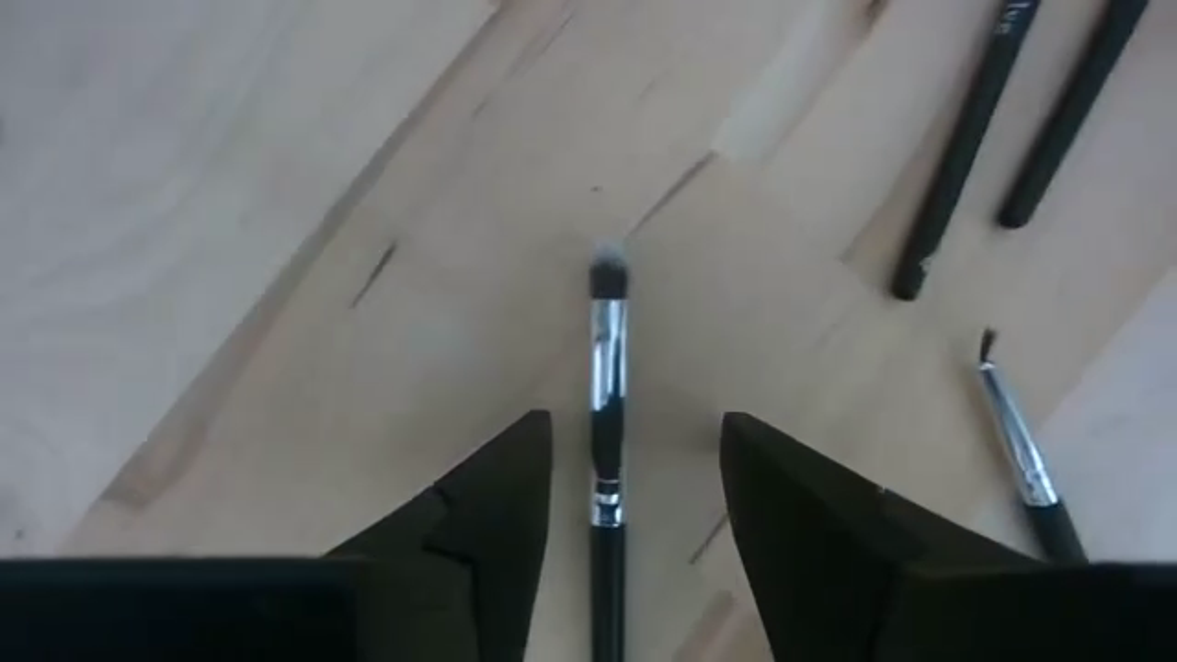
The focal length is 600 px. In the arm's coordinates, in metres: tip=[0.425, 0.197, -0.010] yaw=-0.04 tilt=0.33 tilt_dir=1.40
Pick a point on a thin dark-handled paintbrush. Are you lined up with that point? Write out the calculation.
Thin dark-handled paintbrush: at (607, 394)
Spot straight below the gripper: (647, 440)
Error right in the picture ≈ -0.007 m
Error up in the picture ≈ 0.010 m
Picture right, in the arm's axes = (cos(yaw), sin(yaw)) = (cos(-0.04), sin(-0.04)) = (0.999, -0.040)
Picture up, in the arm's axes = (-sin(yaw), cos(yaw)) = (0.040, 0.999)
Move = error right * picture right + error up * picture up = -0.007 * (0.999, -0.040) + 0.010 * (0.040, 0.999) = (-0.007, 0.010) m
Target = tip + move = (0.425, 0.197) + (-0.007, 0.010) = (0.418, 0.207) m
Length of the move = sqrt((-0.007)^2 + 0.010^2) = 0.012 m
Lined up (within 0.02 m)? 0.012 < 0.02, so yes
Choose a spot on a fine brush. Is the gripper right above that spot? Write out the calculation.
Fine brush: at (1021, 462)
Spot straight below the gripper: (647, 440)
Error right in the picture ≈ 0.072 m
Error up in the picture ≈ -0.005 m
Picture right, in the arm's axes = (cos(yaw), sin(yaw)) = (cos(-0.04), sin(-0.04)) = (0.999, -0.040)
Picture up, in the arm's axes = (-sin(yaw), cos(yaw)) = (0.040, 0.999)
Move = error right * picture right + error up * picture up = 0.072 * (0.999, -0.040) + (-0.005) * (0.040, 0.999) = (0.072, -0.008) m
Target = tip + move = (0.425, 0.197) + (0.072, -0.008) = (0.497, 0.189) m
Length of the move = sqrt(0.072^2 + (-0.008)^2) = 0.072 m
Lined up (within 0.02 m)? 0.072 >= 0.02, so no
